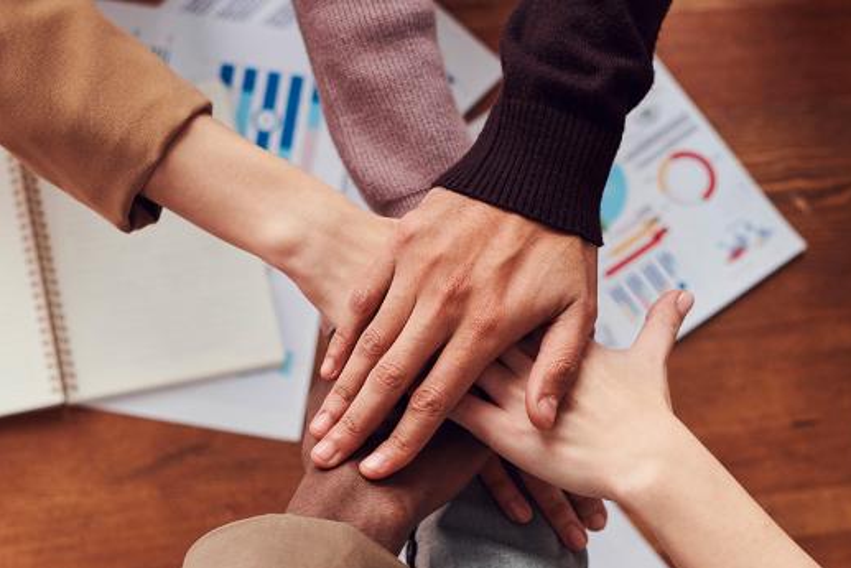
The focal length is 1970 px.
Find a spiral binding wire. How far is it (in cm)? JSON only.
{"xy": [43, 279], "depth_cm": 124.0}
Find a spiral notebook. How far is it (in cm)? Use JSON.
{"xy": [2, 288], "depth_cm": 123.3}
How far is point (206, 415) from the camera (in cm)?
123.7
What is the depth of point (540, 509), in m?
1.148
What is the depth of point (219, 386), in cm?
124.3
